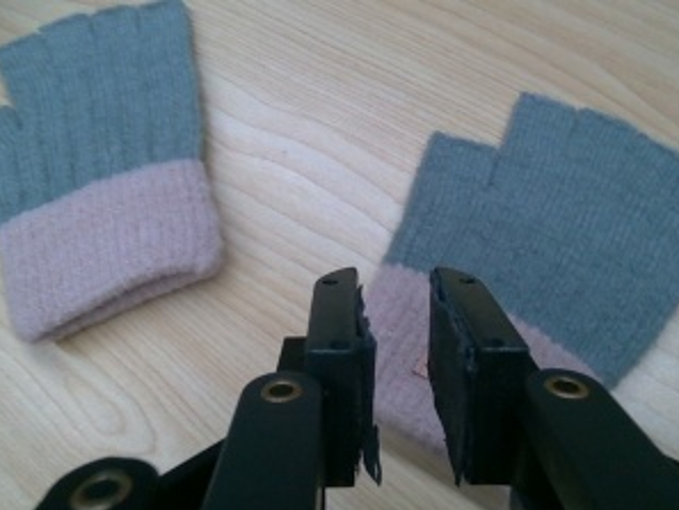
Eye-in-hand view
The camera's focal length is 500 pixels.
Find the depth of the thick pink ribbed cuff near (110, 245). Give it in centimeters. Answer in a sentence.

The estimated depth of the thick pink ribbed cuff near (110, 245) from the camera is 19.1 centimeters.

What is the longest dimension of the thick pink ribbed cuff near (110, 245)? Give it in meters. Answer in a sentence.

In the real world, the longest dimension of the thick pink ribbed cuff near (110, 245) is about 0.083 meters.

